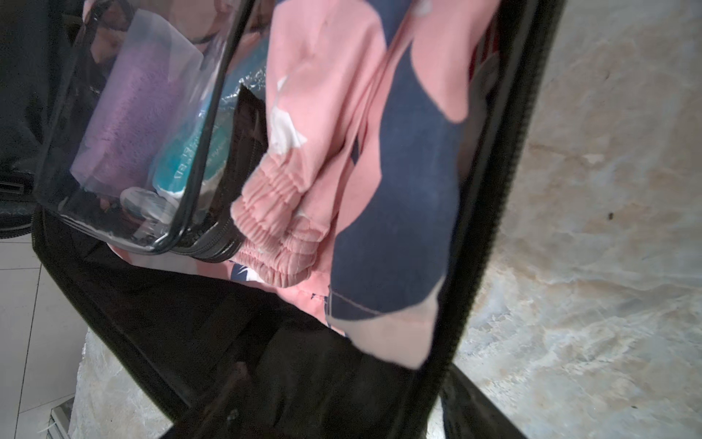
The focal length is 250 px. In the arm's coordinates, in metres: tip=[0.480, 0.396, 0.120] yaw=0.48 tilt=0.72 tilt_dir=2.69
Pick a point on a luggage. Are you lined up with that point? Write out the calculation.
Luggage: at (286, 369)
Where the gripper would land, going straight down: (395, 321)
Error right in the picture ≈ -0.038 m
Error up in the picture ≈ -0.011 m
Picture right, in the arm's axes = (cos(yaw), sin(yaw)) = (cos(0.48), sin(0.48)) = (0.887, 0.462)
Picture up, in the arm's axes = (-sin(yaw), cos(yaw)) = (-0.462, 0.887)
Move = error right * picture right + error up * picture up = -0.038 * (0.887, 0.462) + (-0.011) * (-0.462, 0.887) = (-0.029, -0.027) m
New position = tip + move = (0.480, 0.396) + (-0.029, -0.027) = (0.451, 0.369) m
Length of the move = sqrt((-0.029)^2 + (-0.027)^2) = 0.040 m
Lined up (within 0.02 m)? 0.040 >= 0.02, so no
